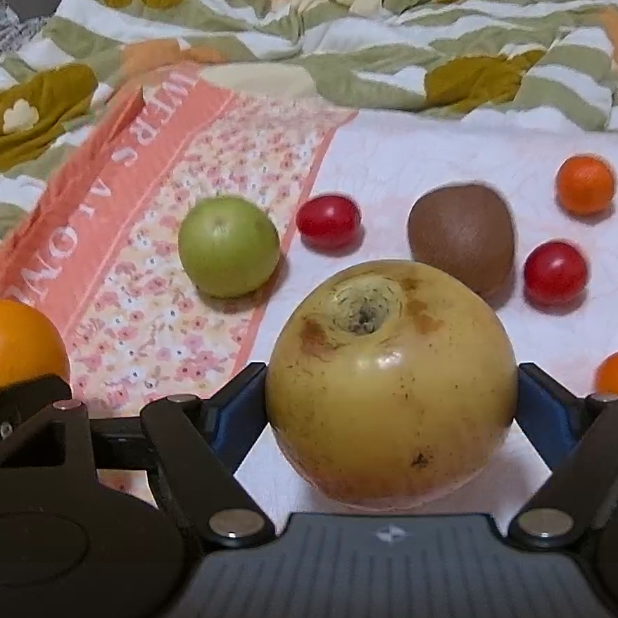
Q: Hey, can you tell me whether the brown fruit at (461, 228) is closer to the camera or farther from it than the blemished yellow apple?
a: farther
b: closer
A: a: farther
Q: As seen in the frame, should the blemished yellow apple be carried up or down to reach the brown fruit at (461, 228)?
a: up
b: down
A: a: up
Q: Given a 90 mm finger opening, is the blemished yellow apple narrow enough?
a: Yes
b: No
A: a: Yes
